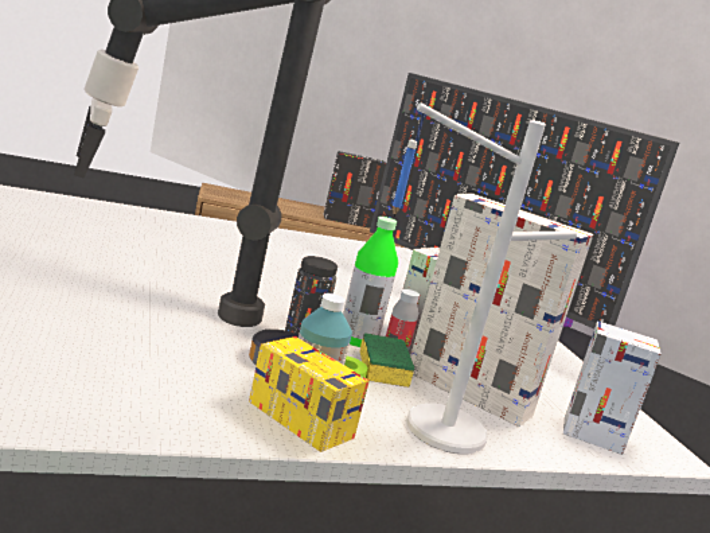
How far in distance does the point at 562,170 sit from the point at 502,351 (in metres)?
0.37

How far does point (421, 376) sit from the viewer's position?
1.11 metres

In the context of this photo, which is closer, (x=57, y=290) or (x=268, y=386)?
(x=268, y=386)

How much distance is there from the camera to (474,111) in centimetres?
132.3

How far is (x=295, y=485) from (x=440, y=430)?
1.24 m

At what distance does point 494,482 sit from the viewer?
915 millimetres

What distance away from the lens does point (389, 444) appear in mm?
904

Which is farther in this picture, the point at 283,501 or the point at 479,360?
the point at 283,501

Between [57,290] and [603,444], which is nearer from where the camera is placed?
[603,444]

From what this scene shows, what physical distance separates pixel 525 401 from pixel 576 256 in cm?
22.3

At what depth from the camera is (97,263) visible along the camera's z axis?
1.27 metres

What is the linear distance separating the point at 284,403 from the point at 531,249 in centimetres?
39.8

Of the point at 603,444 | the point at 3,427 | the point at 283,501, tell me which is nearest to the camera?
the point at 3,427

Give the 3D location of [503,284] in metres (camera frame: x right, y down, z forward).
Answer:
(0.213, 0.026, 1.021)

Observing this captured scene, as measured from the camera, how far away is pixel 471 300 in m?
1.05

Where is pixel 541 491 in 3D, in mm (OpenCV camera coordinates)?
(611, 739, 2344)

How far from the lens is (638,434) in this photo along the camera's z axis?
1.10 metres

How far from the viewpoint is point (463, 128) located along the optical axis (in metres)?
0.83

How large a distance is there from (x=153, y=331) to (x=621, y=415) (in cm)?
68.5

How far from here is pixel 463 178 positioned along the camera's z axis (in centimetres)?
134.8

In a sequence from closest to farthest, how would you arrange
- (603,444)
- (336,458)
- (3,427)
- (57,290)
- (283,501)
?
(3,427) → (336,458) → (603,444) → (57,290) → (283,501)

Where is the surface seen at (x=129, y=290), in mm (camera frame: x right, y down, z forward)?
(-369, 38, 1189)

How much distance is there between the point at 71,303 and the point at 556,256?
28.00 inches
